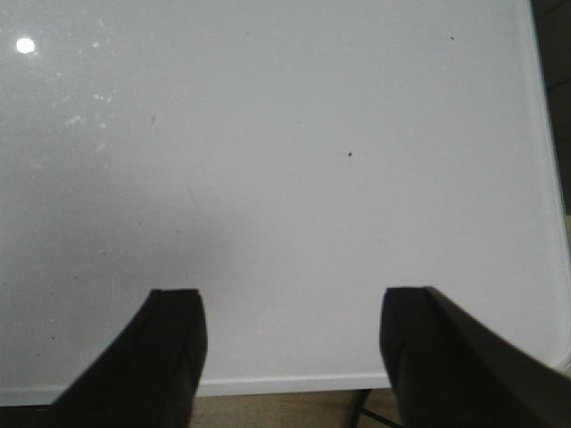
(1) What's the additional depth of the spot at [294, 144] compared with the spot at [228, 380], in centimeters?
Solution: approximately 5.4 centimetres
(2) Compute the depth of the spot at [26, 307] in camera coordinates. Report lengths in centimeters.
Solution: approximately 26.3 centimetres
(3) Is the spot at [409, 61] nearer than 70 centimetres to the camera or not? (yes/no)
Solution: yes
(4) How far from the spot at [475, 216] is the spot at [26, 307], in centimeters?
Solution: approximately 33.6 centimetres
